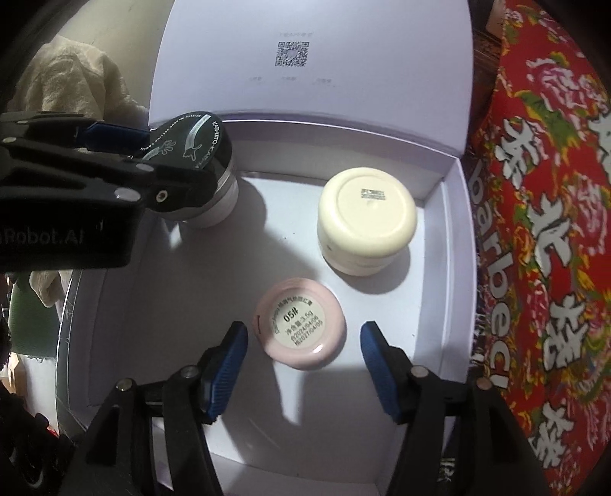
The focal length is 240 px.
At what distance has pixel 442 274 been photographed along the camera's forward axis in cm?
12.0

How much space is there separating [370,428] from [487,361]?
0.099m

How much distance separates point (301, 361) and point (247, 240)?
0.087m

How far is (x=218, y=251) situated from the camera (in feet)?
0.515

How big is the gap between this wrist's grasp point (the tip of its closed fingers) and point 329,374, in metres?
0.035

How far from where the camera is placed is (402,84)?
0.095 metres

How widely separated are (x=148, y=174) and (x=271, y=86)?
95mm

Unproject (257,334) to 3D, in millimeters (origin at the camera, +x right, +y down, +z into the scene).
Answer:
(-25, 38, 121)

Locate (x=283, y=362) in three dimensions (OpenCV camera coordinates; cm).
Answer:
(-1.0, 5.2, 11.8)

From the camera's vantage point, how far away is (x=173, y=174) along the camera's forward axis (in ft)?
0.253

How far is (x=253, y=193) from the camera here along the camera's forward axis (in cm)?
16.9

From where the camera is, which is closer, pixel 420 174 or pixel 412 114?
pixel 412 114

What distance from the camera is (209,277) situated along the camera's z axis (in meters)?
0.152

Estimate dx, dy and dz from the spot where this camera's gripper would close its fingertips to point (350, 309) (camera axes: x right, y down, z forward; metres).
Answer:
(0.028, -0.008, 0.014)

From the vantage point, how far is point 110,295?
0.421ft

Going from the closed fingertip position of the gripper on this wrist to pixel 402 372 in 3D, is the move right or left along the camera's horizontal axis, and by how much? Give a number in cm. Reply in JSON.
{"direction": "right", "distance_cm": 3.6}

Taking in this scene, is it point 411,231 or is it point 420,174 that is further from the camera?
point 420,174

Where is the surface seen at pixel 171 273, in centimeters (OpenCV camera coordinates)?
(-9.7, 0.7, 15.4)

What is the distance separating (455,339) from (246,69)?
0.191 metres

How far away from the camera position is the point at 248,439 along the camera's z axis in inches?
4.76

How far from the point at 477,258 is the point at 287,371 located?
0.547ft

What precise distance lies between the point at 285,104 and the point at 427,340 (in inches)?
6.39

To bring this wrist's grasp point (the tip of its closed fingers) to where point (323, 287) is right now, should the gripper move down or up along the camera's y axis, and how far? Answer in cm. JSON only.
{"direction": "up", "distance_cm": 2.4}

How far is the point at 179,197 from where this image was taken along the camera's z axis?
0.083 m
